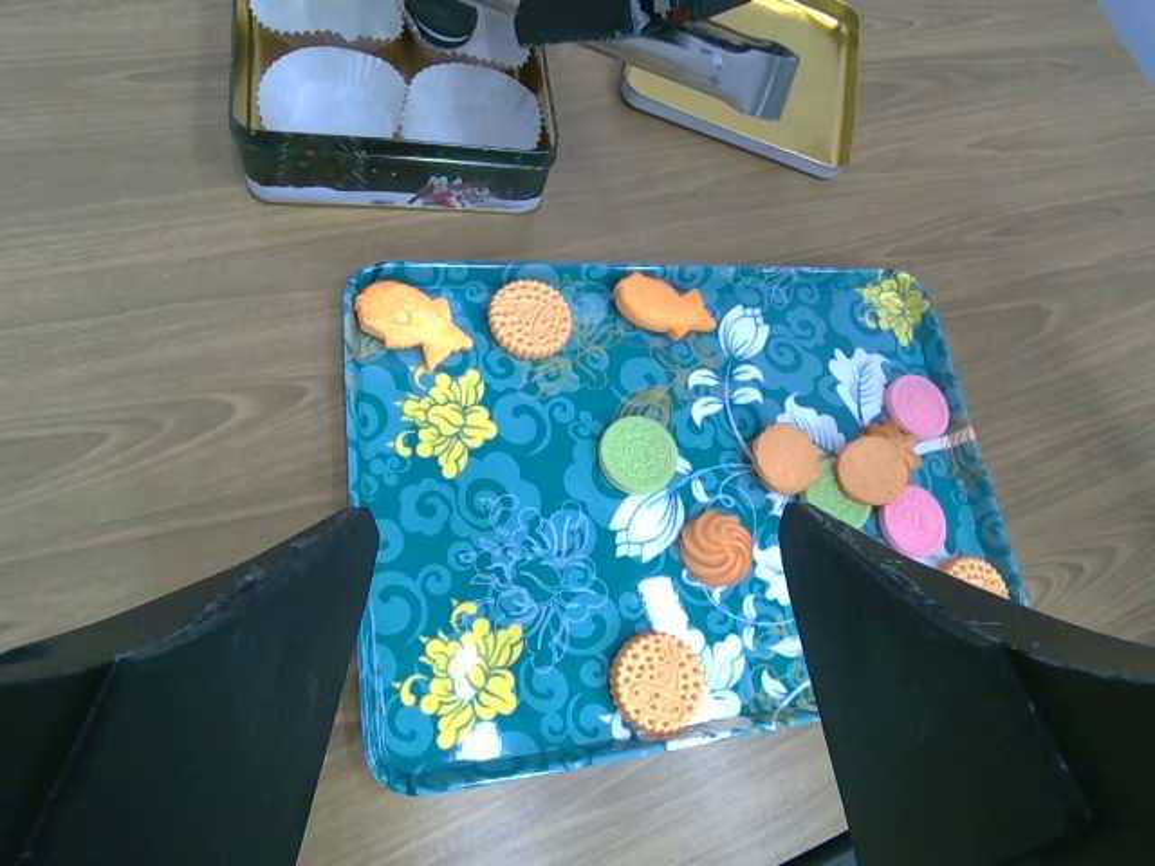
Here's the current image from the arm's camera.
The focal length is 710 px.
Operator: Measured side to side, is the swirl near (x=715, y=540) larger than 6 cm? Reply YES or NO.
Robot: NO
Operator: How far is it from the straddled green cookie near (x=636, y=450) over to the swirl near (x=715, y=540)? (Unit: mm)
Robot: 64 mm
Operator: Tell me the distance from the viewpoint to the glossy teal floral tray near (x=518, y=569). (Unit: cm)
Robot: 35.5 cm
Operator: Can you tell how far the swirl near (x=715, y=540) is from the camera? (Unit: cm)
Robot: 37.3 cm
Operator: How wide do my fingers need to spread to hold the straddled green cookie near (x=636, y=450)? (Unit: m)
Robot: 0.044 m
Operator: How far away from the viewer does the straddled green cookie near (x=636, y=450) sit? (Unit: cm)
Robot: 38.5 cm
